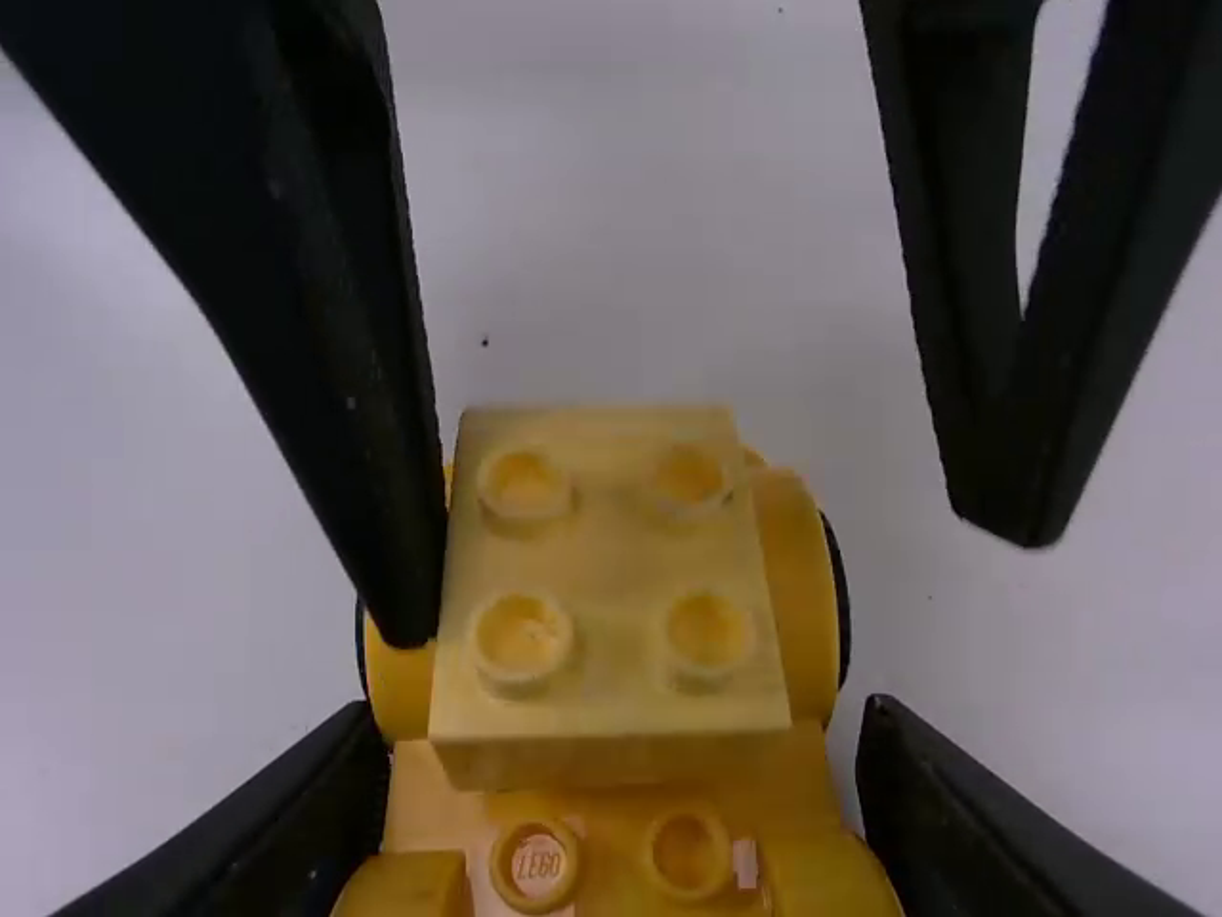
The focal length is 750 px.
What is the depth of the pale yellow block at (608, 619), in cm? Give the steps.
Actual size: about 4.1 cm
Opposite edges: (607, 410), (610, 784)
Size in the image = sqrt((610 - 607)^2 + (784 - 410)^2) = 374 px
Distance from the camera = focal length * actual size / size in the image = 750 * 4.1 / 374 = 8.2 cm
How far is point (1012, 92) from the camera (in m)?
0.086
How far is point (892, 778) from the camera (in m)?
0.081
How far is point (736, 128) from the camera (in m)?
0.193
